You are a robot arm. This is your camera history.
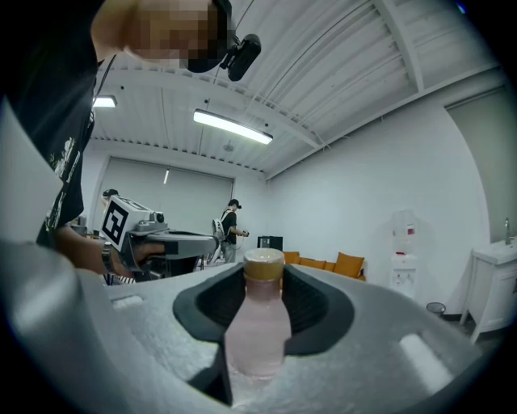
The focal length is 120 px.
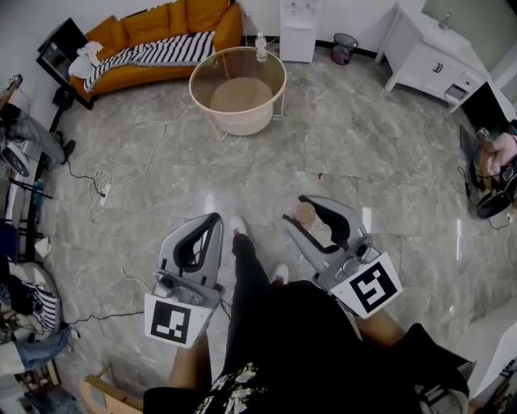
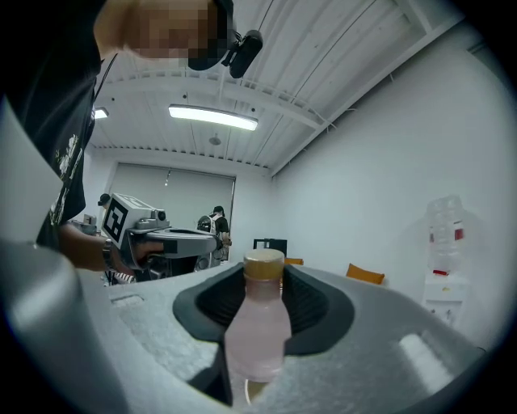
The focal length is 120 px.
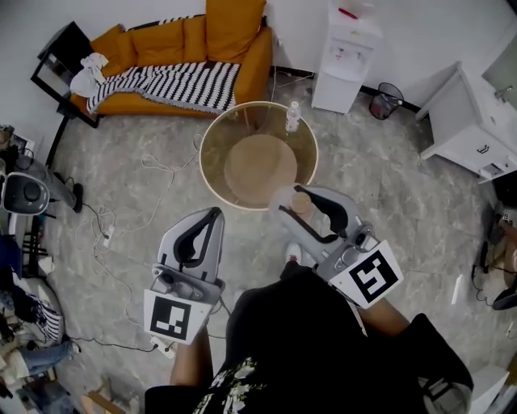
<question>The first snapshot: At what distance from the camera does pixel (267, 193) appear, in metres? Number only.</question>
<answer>3.98</answer>
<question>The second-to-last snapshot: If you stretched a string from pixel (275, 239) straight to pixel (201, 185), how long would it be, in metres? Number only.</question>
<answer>2.40</answer>
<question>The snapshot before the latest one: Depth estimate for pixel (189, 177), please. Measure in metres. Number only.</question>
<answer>3.07</answer>
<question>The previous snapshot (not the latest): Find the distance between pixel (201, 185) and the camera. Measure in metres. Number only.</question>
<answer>3.14</answer>
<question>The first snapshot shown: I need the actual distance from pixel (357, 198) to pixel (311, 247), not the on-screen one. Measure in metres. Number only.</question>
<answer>1.28</answer>
